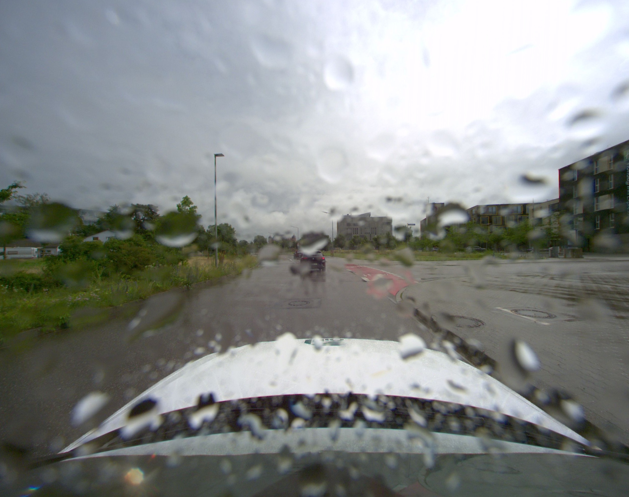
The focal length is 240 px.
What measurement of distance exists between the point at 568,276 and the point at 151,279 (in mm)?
19117

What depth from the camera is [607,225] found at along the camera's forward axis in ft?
120

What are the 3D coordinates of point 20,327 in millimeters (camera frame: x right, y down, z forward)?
(-5611, 1485, 4764)

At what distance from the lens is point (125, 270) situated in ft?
37.8

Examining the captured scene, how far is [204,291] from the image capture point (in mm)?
12158

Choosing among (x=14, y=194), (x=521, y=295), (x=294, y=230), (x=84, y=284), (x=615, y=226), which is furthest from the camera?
(x=294, y=230)

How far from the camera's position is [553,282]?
921 centimetres

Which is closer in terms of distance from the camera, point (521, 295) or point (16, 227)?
point (521, 295)

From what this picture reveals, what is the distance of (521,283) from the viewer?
8750 mm

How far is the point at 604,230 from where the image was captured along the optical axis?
37.0 metres

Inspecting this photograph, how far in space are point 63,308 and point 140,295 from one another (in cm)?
219

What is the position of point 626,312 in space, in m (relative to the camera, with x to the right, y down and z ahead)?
(6.22, 1.25, 4.63)

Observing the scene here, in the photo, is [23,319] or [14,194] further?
[14,194]

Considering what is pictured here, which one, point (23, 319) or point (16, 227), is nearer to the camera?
point (23, 319)

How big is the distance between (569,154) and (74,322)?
8585 mm

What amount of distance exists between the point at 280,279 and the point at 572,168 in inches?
453

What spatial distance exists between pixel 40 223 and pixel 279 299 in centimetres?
1395

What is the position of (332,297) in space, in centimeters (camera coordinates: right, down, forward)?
(58, 149, 749)

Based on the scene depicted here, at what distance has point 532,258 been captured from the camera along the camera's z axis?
80.8 feet

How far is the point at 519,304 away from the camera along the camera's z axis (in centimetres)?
554

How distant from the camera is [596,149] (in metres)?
1.84

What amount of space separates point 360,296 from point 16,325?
7.61 m

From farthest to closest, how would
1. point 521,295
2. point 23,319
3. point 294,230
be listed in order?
point 294,230
point 521,295
point 23,319
